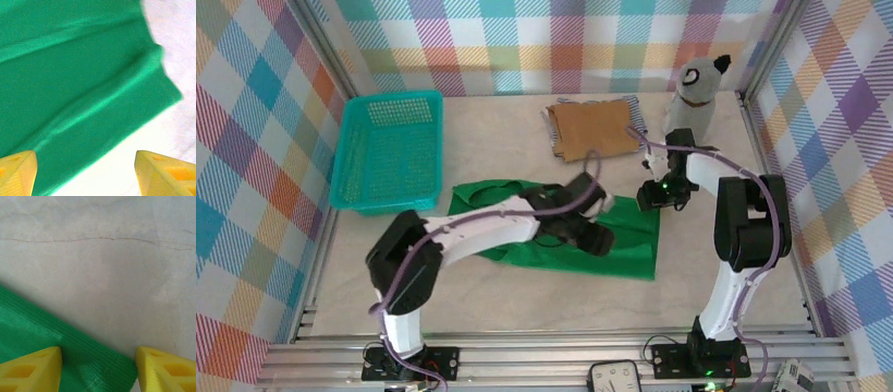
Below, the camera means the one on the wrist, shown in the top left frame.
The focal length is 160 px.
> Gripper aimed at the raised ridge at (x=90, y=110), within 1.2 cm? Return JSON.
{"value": false}
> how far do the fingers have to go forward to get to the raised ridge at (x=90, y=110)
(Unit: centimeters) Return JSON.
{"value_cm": 9.2}
